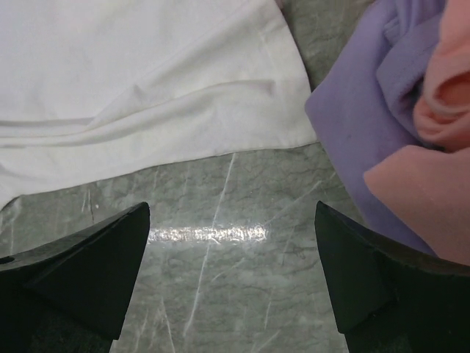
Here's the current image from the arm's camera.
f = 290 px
If the image were displayed upside down on a monitor, which of the pink tee at 429,184 or the lavender tee at 360,118 would a viewer see further up the screen?
[1] the lavender tee
[2] the pink tee
2

Which half, bottom or top, does the lavender tee at 360,118 occupy after the frame is given a three-quarter turn anticlockwise?
[1] top
[2] bottom
2

